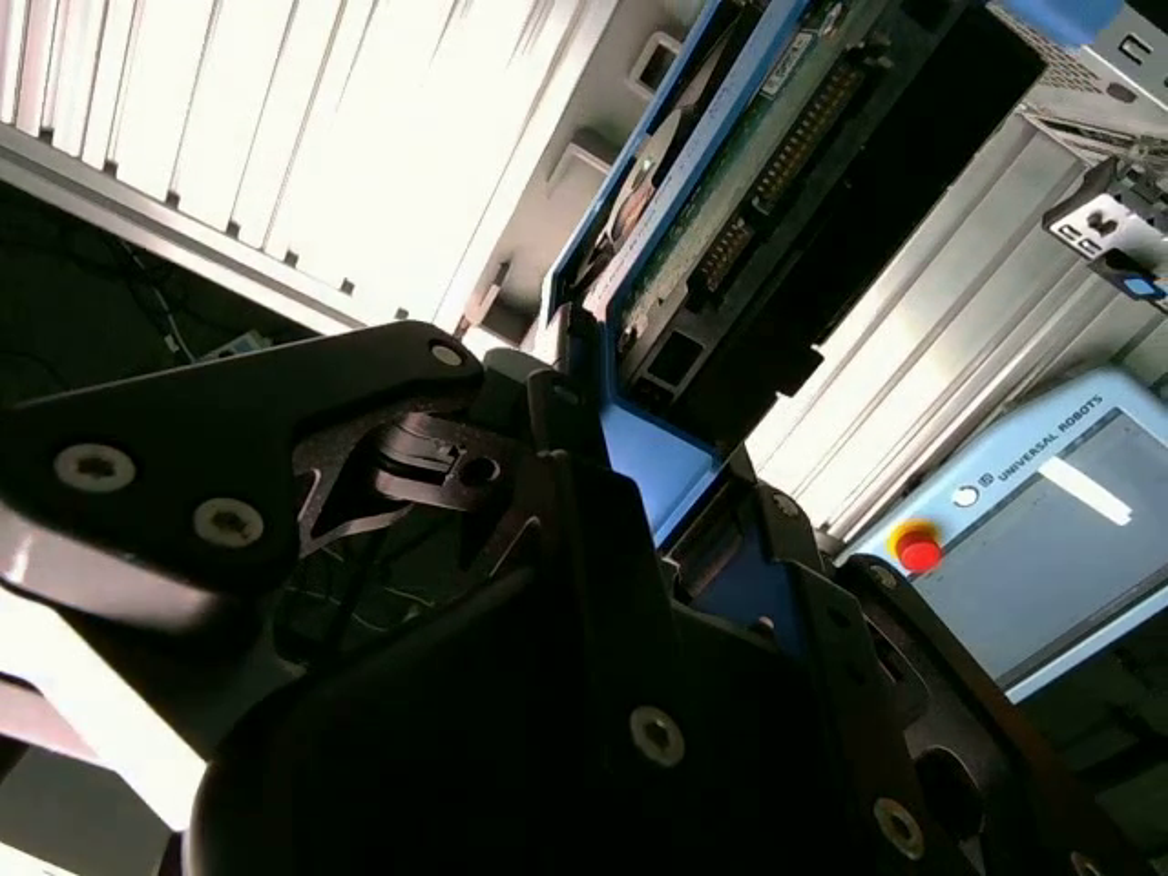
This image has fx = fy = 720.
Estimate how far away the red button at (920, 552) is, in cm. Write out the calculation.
Physical size ≈ 3.1 cm
Edges: (896, 552), (942, 552)
Size in pixels = 942 - 896 = 46 px
Depth = focal length × physical size / size in pixels = 720 × 3.1 / 46 = 48.5 cm
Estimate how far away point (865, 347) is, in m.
0.49
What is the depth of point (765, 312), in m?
0.12
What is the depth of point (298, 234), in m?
0.46
